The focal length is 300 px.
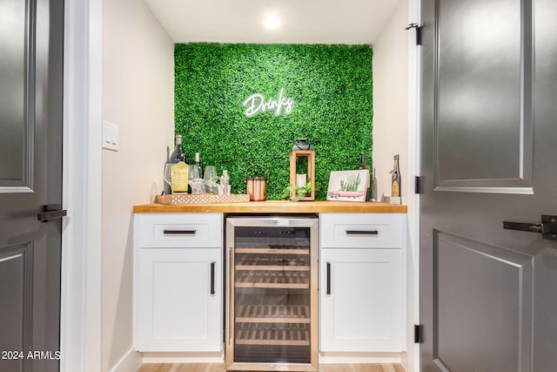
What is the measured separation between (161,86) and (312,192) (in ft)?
4.48

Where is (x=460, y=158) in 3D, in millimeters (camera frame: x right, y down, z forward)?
(768, -114, 1281)

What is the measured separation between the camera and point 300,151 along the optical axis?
7.72ft

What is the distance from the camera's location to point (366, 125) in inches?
99.5

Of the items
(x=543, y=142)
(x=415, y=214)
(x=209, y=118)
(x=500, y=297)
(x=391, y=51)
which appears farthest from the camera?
(x=209, y=118)

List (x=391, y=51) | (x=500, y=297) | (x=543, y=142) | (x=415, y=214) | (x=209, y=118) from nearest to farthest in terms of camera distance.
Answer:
(x=543, y=142)
(x=500, y=297)
(x=415, y=214)
(x=391, y=51)
(x=209, y=118)

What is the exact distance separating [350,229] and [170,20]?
1.90m

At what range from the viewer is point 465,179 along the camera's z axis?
1.25 metres

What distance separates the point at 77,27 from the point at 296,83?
158 centimetres

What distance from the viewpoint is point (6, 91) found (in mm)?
1053

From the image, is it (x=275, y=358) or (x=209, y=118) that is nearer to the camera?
(x=275, y=358)

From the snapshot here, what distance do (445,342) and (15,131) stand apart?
1.99 m

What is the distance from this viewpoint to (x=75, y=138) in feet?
4.46

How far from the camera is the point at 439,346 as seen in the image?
57.7 inches

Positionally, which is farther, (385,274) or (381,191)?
(381,191)

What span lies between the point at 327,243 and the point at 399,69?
1.17 m

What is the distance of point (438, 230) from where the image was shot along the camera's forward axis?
1478mm

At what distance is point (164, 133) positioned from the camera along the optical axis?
2.30m

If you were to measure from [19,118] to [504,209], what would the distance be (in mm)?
1751

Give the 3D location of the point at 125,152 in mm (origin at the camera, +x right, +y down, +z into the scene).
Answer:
(-856, -185, 1704)

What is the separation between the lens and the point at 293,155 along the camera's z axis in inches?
92.6

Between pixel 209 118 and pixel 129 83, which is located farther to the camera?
pixel 209 118

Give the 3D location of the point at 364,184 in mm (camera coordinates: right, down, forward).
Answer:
(637, -13, 2258)
